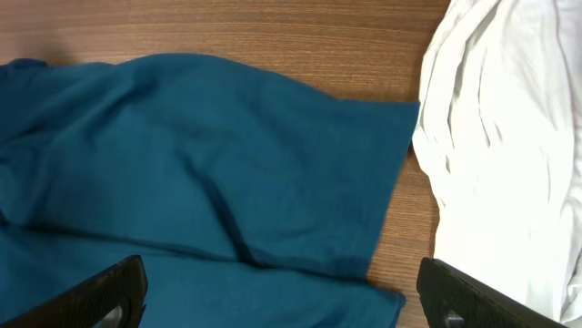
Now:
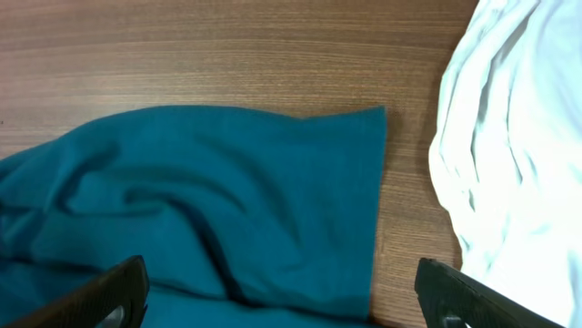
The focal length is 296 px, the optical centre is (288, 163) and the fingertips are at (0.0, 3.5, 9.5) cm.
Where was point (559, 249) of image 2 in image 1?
[514, 209]
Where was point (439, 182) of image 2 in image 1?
[420, 150]
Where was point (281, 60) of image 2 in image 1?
[278, 42]
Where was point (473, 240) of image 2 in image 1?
[448, 200]
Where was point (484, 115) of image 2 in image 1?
[459, 90]
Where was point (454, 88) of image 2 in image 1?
[433, 67]
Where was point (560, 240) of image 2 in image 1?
[516, 202]
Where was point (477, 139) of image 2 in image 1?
[453, 111]
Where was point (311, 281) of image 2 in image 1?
[317, 245]
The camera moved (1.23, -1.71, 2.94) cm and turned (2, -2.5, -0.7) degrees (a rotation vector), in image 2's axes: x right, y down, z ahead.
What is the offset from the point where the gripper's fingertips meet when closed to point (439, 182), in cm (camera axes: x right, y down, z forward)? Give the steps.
Same point in image 1: (420, 150)
Lens distortion: small
With the camera's turn undone = (420, 150) rotated by (-2, 2.5, 0.7) degrees = (436, 162)
Shift in y = 162 - 182 = -20 px
Pixels from centre = 162 - 163 = -1 px
Depth = (focal length * move down - pixels from centre * move ahead) / shift = (296 * (-1.71) - (-1) * 2.94) / (-20) = (-506.16 - (-2.94)) / (-20) = -503.22 / (-20) = 25.2 cm
Right of the camera ~ 13.1 cm
Down from the camera ~ 1.7 cm
From the fingertips = (right, down, depth) - fingertips = (13.1, 1.7, 25.2) - (0.0, 3.5, 9.5) = (13.1, -1.8, 15.7) cm
Would the fingertips close on that exact spot? no
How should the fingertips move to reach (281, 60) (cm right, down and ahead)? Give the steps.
Same point in image 1: (278, 42)
Lens distortion: small
With the camera's turn undone = (278, 42) rotated by (-2, 2.5, 0.7) degrees = (292, 54)
Shift in x = 292 - 281 = 11 px
Pixels from centre = 292 - 288 = 4 px
Depth = (focal length * move right - pixels from centre * move ahead) / shift = (296 * 1.23 - 4 * 2.94) / 11 = (364.08 - 11.76) / 11 = 352.32 / 11 = 32.0 cm
Right of the camera = (x - centre x) * depth / focal length = (281 - 288) * 32.0 / 296 = -0.8 cm
Down from the camera = (y - centre y) * depth / focal length = (60 - 163) * 32.0 / 296 = -11.1 cm
From the fingertips = (right, down, depth) - fingertips = (-0.8, -11.1, 32.0) - (0.0, 3.5, 9.5) = (-0.8, -14.6, 22.5) cm
Would the fingertips close on that exact spot? no
